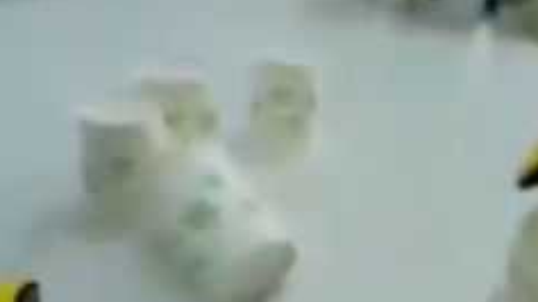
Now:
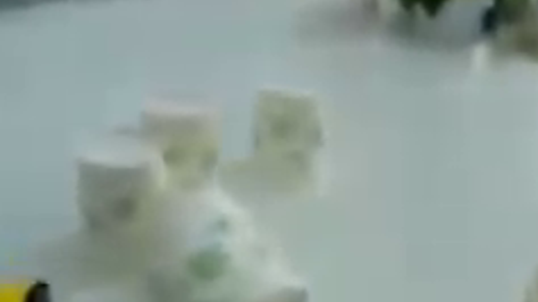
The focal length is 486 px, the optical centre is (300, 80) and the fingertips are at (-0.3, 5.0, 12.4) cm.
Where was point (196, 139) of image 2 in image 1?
[195, 102]
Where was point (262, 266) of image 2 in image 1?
[251, 221]
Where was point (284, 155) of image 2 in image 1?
[280, 119]
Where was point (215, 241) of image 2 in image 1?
[205, 195]
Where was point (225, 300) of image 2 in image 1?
[216, 253]
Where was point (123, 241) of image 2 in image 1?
[120, 198]
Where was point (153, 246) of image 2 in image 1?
[149, 202]
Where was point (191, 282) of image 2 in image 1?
[183, 236]
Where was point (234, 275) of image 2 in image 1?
[224, 229]
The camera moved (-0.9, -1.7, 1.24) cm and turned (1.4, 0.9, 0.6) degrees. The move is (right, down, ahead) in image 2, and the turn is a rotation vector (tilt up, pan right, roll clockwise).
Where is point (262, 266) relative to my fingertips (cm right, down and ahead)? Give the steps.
Same point in image 1: (251, 221)
Lens distortion: too large to triangulate
Depth by eye ≈ 24.0 cm
Right of the camera ≈ -2.0 cm
Down from the camera ≈ 9.8 cm
Offset = (right, down, depth) - fingertips = (-2.0, 9.8, 24.0) - (-0.3, 5.0, 12.4) = (-1.7, 4.8, 11.6) cm
Between the fingers? no
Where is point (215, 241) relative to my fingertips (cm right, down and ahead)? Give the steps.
Same point in image 1: (205, 195)
Lens distortion: too large to triangulate
Depth by eye ≈ 24.5 cm
Right of the camera ≈ -4.5 cm
Down from the camera ≈ 8.5 cm
Offset = (right, down, depth) - fingertips = (-4.5, 8.5, 24.5) - (-0.3, 5.0, 12.4) = (-4.2, 3.5, 12.1) cm
Between the fingers? no
